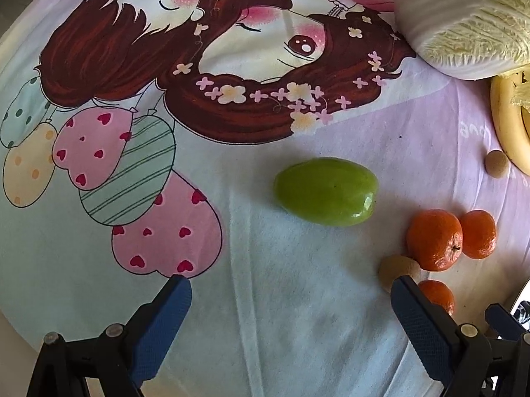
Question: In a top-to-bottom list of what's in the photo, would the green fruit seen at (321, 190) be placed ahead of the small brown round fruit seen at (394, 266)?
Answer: Yes.

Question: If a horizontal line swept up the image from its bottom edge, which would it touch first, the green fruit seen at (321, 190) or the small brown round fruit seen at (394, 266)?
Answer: The small brown round fruit.

